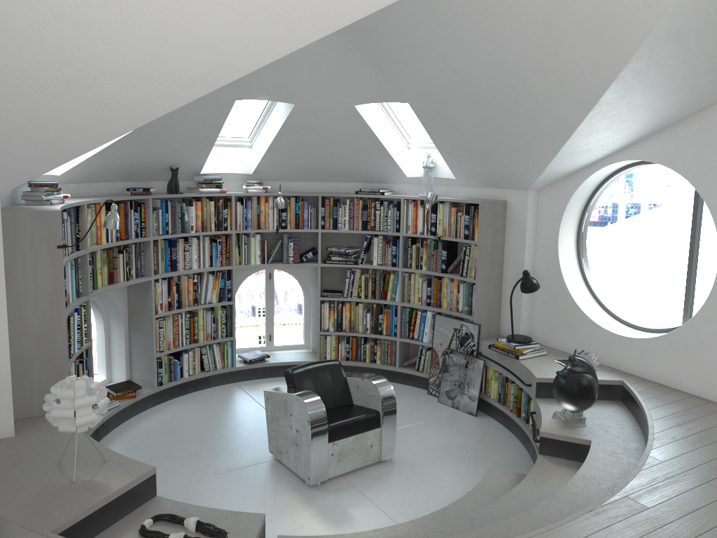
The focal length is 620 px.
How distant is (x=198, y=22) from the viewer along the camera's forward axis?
7.82ft

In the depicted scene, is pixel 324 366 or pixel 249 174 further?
pixel 249 174

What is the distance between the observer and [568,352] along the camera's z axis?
573 cm

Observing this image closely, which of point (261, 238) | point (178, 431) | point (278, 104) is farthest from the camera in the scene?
point (261, 238)

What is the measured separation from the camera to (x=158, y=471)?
15.8ft

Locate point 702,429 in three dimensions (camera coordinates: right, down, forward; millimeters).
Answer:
(2277, 1187, 4107)

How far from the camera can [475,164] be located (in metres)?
5.93

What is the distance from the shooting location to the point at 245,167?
6.70 m

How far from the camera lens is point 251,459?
5.02m

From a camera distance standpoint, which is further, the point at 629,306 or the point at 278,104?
the point at 629,306

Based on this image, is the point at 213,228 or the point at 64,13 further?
the point at 213,228

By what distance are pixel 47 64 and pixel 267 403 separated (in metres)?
3.30

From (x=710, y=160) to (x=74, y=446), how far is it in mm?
4707

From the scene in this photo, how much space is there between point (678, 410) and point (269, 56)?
3.75 metres

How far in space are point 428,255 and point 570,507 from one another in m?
3.37

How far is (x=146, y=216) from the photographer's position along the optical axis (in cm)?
583

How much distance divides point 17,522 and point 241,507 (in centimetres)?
170

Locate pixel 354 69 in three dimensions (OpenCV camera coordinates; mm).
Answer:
(-33, -1535, 5277)

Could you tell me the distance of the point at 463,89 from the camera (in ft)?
15.5

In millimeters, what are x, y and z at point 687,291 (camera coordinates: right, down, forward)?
(10714, 1323, 20185)

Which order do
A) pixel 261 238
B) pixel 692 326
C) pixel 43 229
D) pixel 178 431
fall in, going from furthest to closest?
1. pixel 261 238
2. pixel 178 431
3. pixel 692 326
4. pixel 43 229

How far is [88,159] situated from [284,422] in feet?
8.59

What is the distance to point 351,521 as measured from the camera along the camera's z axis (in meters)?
4.19
